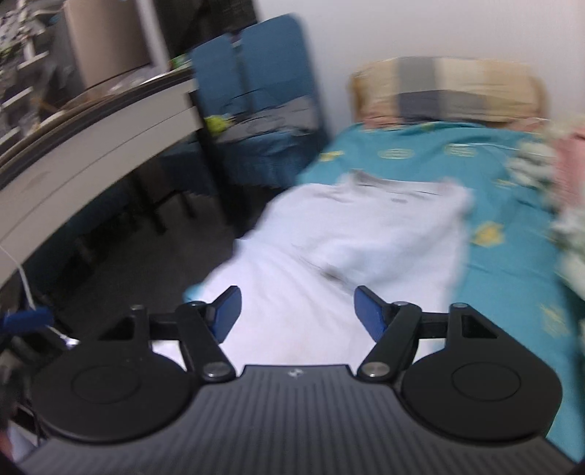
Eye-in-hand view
The surface at (318, 319) is how far from the surface at (339, 250) (mm)?
It comes to 112 millimeters.
Give me the range from the camera to the surface at (314, 53). Answer in mm.
Approximately 1118 millimeters.
What's the z-distance of the surface at (304, 89) from the camera (mm)?
1207 millimeters from the camera.
Of the two, the surface at (339, 250) and the surface at (318, 319), which one is farther back?
The farther one is the surface at (339, 250).
Please identify which of the surface at (333, 162) and the surface at (238, 146) is nearest the camera.
Closer: the surface at (333, 162)
How far into the scene is the surface at (259, 17), counting from the camera (mm)?
I'd say 1097 millimeters.
Please estimate how far the surface at (238, 146) lies from the surface at (333, 162). Answer in mm.
roughly 519 millimeters
Find the distance between the surface at (314, 53) and the surface at (259, 17). Answer in mm.
Roughly 379 millimeters in a straight line.
